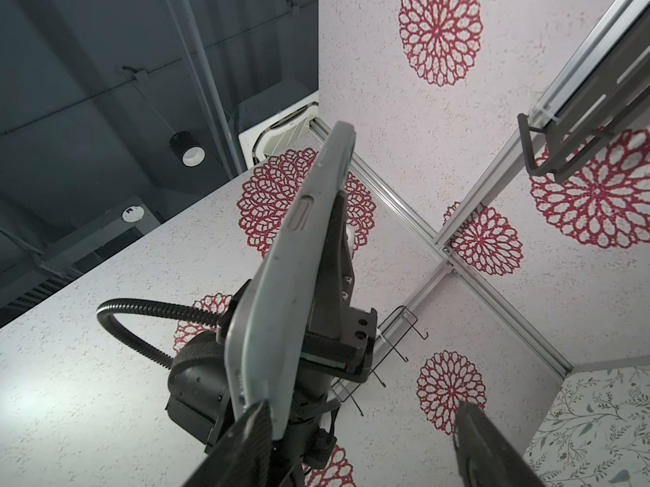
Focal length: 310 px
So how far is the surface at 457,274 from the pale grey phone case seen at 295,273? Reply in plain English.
Estimated: 79.9 cm.
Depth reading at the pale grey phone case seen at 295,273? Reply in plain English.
Maybe 9.6 cm.
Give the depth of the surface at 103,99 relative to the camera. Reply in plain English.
Roughly 257.2 cm.
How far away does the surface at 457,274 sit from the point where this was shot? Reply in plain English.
Its depth is about 79.7 cm.
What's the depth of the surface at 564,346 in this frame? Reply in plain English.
It's 65.9 cm away.
